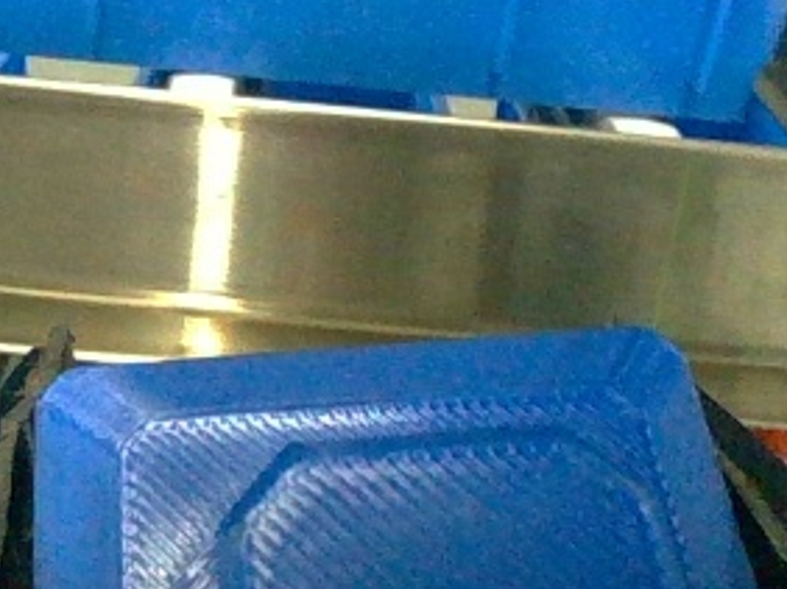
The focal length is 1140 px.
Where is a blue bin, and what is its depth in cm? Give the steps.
Location: (417, 559)
Edges: (37, 554), (740, 554)
Apparent size = 740 - 37 = 703 px
Physical size: about 4.3 cm
Distance from the camera = focal length * physical size / apparent size = 1140 * 4.3 / 703 = 7.0 cm
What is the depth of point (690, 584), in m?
0.066
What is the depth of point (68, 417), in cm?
7.1
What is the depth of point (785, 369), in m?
0.347
